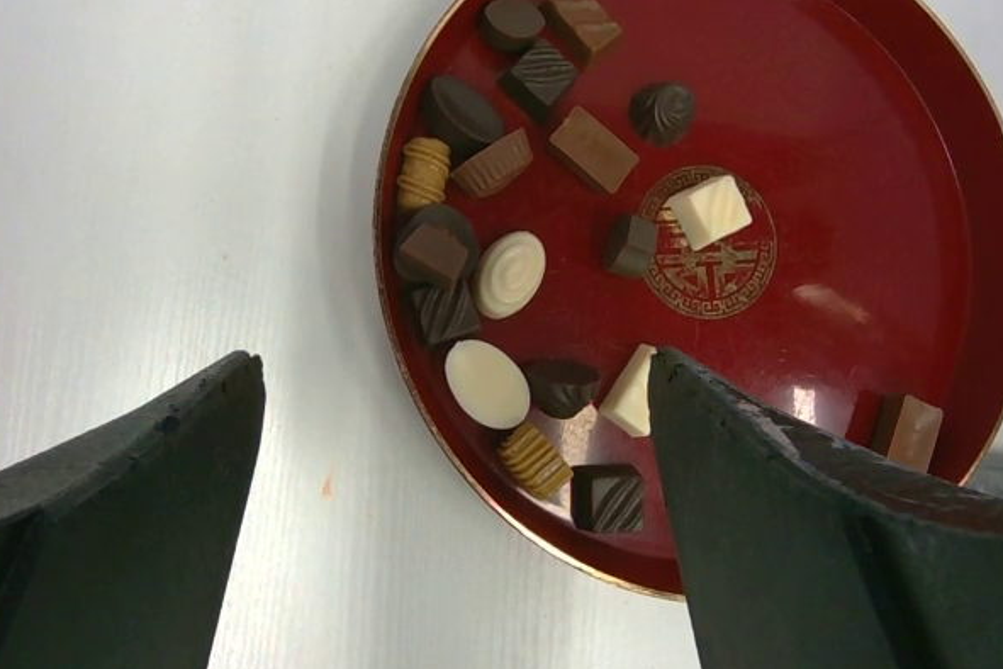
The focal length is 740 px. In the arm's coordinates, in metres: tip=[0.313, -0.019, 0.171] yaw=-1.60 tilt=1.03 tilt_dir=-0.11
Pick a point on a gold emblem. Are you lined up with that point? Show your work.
Gold emblem: at (708, 282)
Spot straight below the gripper: (405, 369)
Error right in the picture ≈ 0.137 m
Error up in the picture ≈ 0.038 m
Picture right, in the arm's axes = (cos(yaw), sin(yaw)) = (cos(-1.60), sin(-1.60)) = (-0.029, -1.000)
Picture up, in the arm's axes = (-sin(yaw), cos(yaw)) = (1.000, -0.029)
Move = error right × picture right + error up × picture up = 0.137 × (-0.029, -1.000) + 0.038 × (1.000, -0.029) = (0.034, -0.138) m
New position = tip + move = (0.313, -0.019) + (0.034, -0.138) = (0.347, -0.157) m
Length of the move = √(0.034² + (-0.138)²) = 0.142 m
Lined up (within 0.02 m)? 0.142 ≥ 0.02, so no
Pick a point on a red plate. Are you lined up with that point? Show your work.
Red plate: at (857, 303)
Spot straight below the gripper: (405, 369)
Error right in the picture ≈ 0.213 m
Error up in the picture ≈ 0.030 m
Picture right, in the arm's axes = (cos(yaw), sin(yaw)) = (cos(-1.60), sin(-1.60)) = (-0.029, -1.000)
Picture up, in the arm's axes = (-sin(yaw), cos(yaw)) = (1.000, -0.029)
Move = error right × picture right + error up × picture up = 0.213 × (-0.029, -1.000) + 0.030 × (1.000, -0.029) = (0.024, -0.214) m
New position = tip + move = (0.313, -0.019) + (0.024, -0.214) = (0.337, -0.233) m
Length of the move = √(0.024² + (-0.214)²) = 0.215 m
Lined up (within 0.02 m)? 0.215 ≥ 0.02, so no
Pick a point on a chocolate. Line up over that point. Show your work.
Chocolate: at (588, 150)
Spot straight below the gripper: (405, 369)
Error right in the picture ≈ 0.076 m
Error up in the picture ≈ 0.091 m
Picture right, in the arm's axes = (cos(yaw), sin(yaw)) = (cos(-1.60), sin(-1.60)) = (-0.029, -1.000)
Picture up, in the arm's axes = (-sin(yaw), cos(yaw)) = (1.000, -0.029)
Move = error right × picture right + error up × picture up = 0.076 × (-0.029, -1.000) + 0.091 × (1.000, -0.029) = (0.089, -0.079) m
New position = tip + move = (0.313, -0.019) + (0.089, -0.079) = (0.402, -0.098) m
Length of the move = √(0.089² + (-0.079)²) = 0.119 m
Lined up already (within 0.02 m)? 0.119 ≥ 0.02, so no
